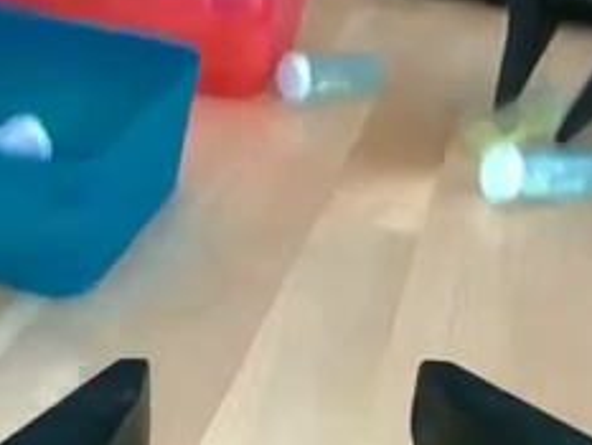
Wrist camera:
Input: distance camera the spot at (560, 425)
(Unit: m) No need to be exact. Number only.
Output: 0.09
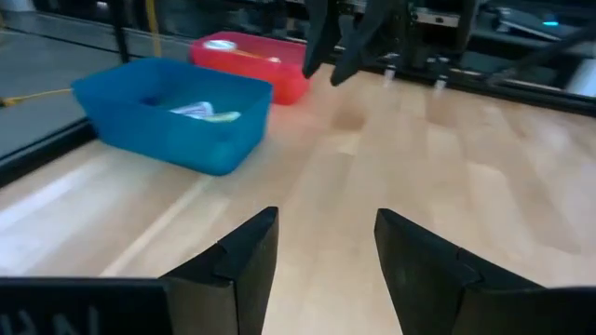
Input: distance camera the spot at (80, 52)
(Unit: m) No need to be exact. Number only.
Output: 3.15
